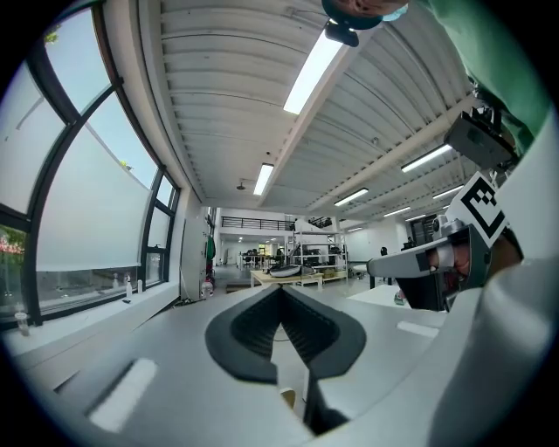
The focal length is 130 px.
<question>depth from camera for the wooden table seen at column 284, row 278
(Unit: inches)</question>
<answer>69.3 inches</answer>
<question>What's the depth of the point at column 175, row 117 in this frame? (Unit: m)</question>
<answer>1.308 metres</answer>
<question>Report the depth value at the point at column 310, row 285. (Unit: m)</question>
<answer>4.074 metres</answer>
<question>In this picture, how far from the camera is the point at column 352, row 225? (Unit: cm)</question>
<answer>477.2 centimetres</answer>
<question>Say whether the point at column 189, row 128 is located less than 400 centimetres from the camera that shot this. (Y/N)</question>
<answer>Y</answer>
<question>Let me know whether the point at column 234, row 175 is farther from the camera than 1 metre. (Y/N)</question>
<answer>Y</answer>
